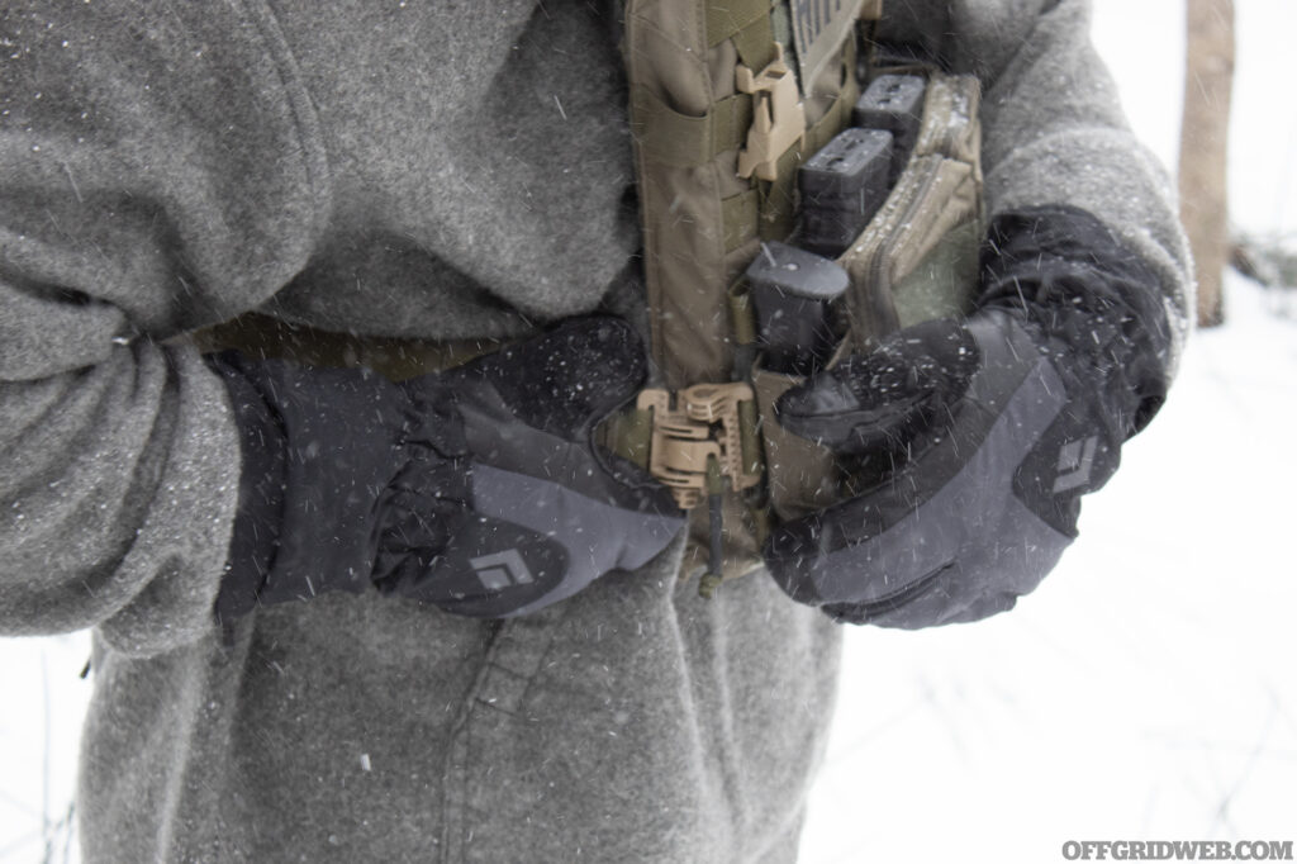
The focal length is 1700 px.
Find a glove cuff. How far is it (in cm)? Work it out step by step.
Pixel: (251, 494)
Opposite edges: (232, 355), (246, 613)
Apparent size = √((246 − 232)² + (613 − 355)²) = 258 px
True size ≈ 12.4 cm
Depth = focal length × true size ÷ apparent size = 1700 × 12.4 ÷ 258 = 81.7 cm
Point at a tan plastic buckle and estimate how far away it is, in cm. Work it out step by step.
Pixel: (769, 117)
Opposite edges: (764, 179), (777, 43)
Apparent size = √((777 − 764)² + (179 − 43)²) = 137 px
True size ≈ 7.5 cm
Depth = focal length × true size ÷ apparent size = 1700 × 7.5 ÷ 137 = 93.1 cm
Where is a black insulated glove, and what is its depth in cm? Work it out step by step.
Pixel: (441, 478)
Opposite edges: (243, 497), (651, 478)
Apparent size = √((651 − 243)² + (497 − 478)²) = 408 px
True size ≈ 20.8 cm
Depth = focal length × true size ÷ apparent size = 1700 × 20.8 ÷ 408 = 86.7 cm
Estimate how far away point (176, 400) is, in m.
0.80
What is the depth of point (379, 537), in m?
0.85
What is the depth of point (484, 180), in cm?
87.6
